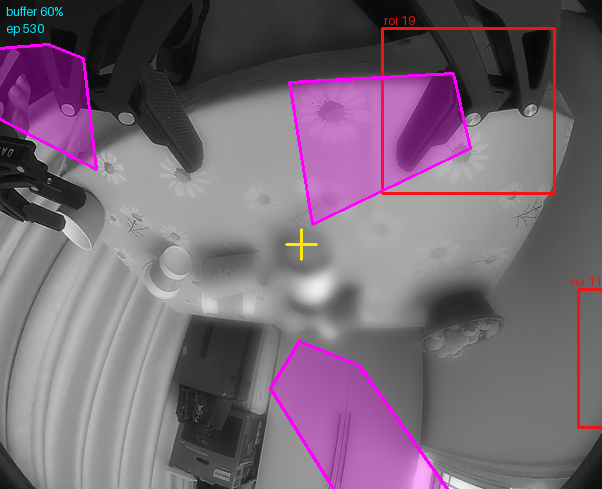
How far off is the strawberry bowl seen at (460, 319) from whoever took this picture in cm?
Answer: 32.3
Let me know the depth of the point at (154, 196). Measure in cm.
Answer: 28.9
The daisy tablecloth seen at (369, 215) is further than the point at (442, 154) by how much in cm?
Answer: 7.7
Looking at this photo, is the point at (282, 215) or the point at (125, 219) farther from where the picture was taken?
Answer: point at (125, 219)
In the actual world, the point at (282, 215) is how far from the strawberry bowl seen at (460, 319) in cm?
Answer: 33.0
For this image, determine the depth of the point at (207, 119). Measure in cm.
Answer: 20.0
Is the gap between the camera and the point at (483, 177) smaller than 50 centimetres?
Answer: yep
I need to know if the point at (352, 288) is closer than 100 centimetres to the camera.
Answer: yep
